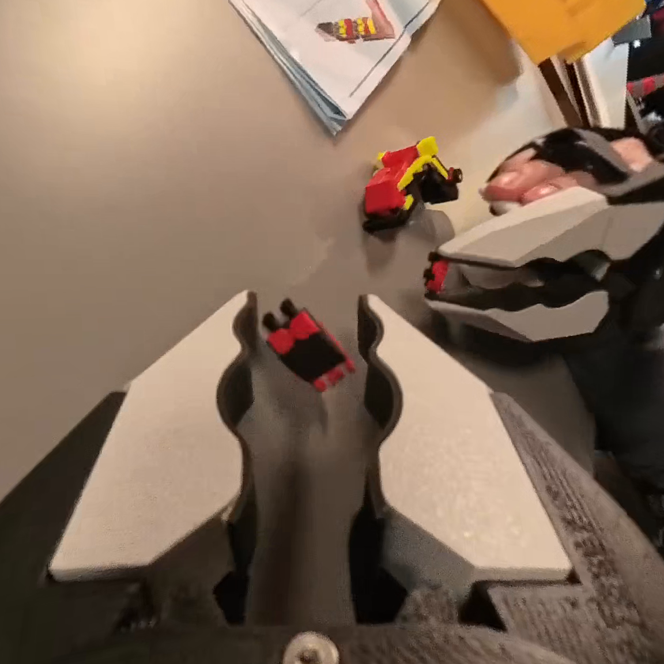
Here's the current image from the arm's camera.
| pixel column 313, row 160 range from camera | 8.3 inches |
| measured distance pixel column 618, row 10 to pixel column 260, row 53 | 17.5 inches |
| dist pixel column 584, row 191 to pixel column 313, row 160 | 4.4 inches |
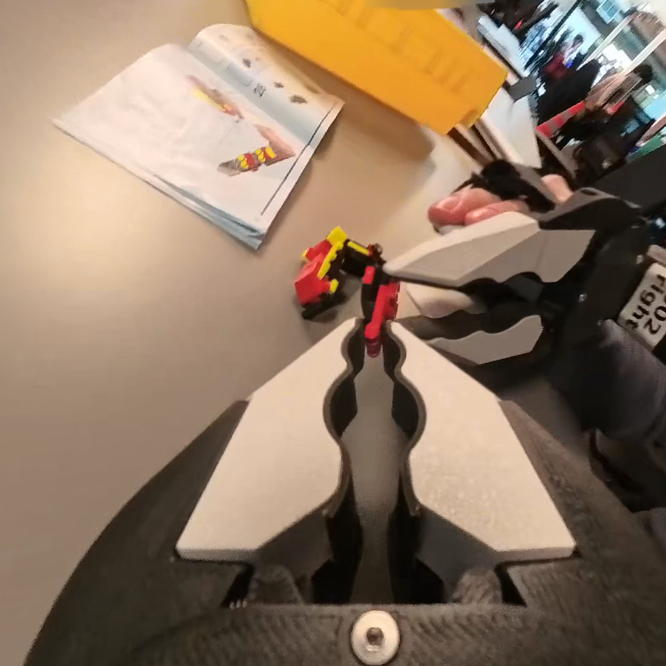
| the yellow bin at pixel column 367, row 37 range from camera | 16.7 inches |
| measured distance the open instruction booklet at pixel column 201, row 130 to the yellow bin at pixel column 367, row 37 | 10.5 inches |
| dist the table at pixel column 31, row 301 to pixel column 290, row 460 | 5.0 inches |
